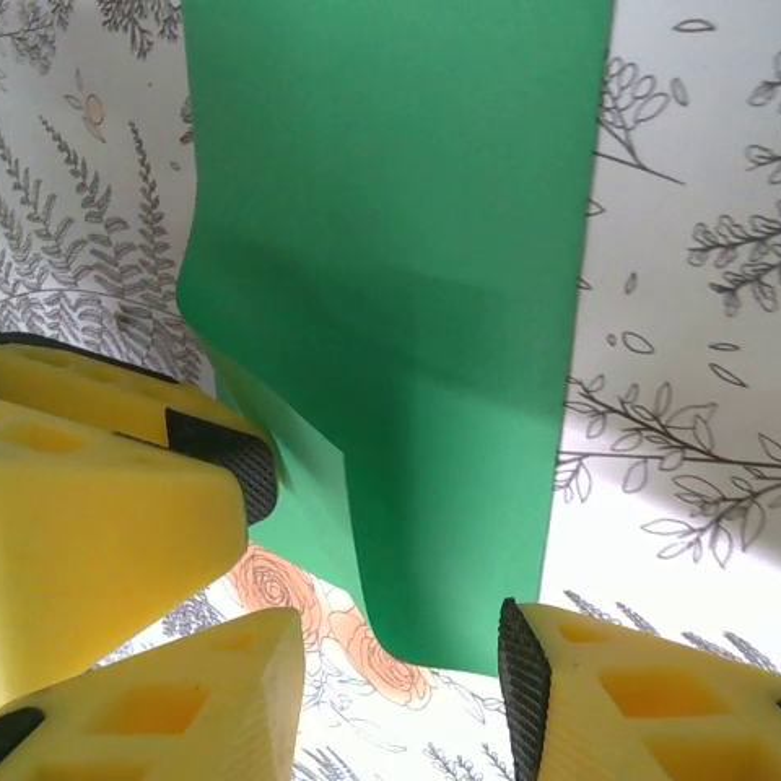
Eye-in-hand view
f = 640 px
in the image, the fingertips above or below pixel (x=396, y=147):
below
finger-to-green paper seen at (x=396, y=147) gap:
0.083 m
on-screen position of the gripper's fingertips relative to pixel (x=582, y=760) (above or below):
above
